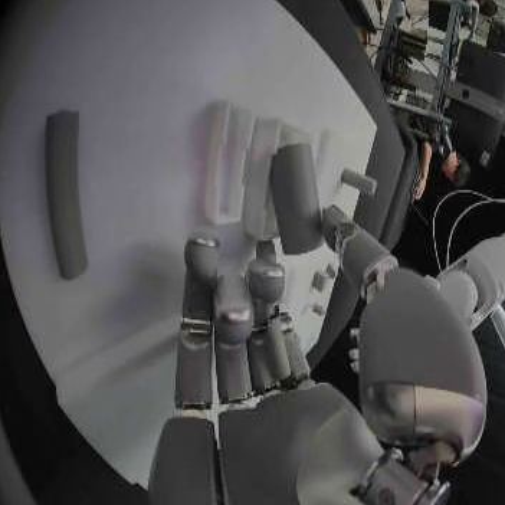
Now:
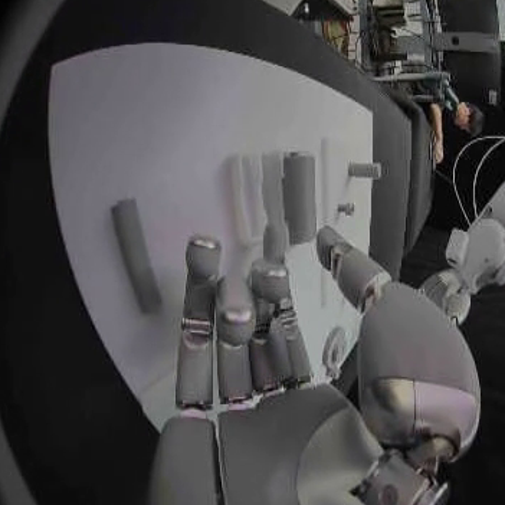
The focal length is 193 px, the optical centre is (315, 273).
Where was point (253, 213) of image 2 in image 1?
[228, 184]
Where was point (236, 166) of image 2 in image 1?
[221, 117]
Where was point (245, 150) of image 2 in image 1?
[237, 103]
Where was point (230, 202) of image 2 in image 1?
[203, 160]
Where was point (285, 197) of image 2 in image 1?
[271, 178]
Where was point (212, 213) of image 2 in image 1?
[176, 167]
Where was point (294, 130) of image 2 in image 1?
[298, 105]
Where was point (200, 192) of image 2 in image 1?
[168, 133]
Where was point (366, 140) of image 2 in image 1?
[364, 150]
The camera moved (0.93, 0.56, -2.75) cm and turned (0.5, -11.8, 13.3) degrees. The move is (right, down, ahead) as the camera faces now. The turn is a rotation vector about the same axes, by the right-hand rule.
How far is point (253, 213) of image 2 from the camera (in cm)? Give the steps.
Match in image 1: (228, 184)
Lens distortion: too large to triangulate
Depth ≈ 14.1 cm
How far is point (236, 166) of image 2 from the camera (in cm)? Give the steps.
Match in image 1: (221, 117)
Lens distortion: too large to triangulate
Depth ≈ 12.0 cm
